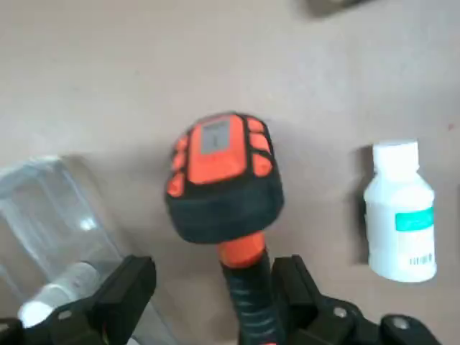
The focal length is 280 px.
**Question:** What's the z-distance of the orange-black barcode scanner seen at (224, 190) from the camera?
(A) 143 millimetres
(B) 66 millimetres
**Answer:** A

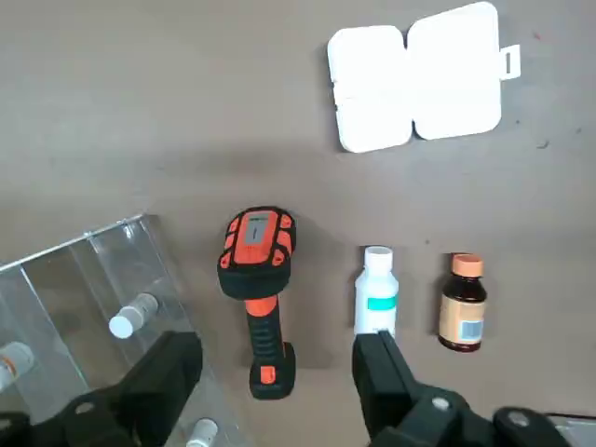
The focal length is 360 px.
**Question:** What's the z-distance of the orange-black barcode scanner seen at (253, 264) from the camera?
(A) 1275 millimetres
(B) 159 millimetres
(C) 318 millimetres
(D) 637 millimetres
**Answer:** C

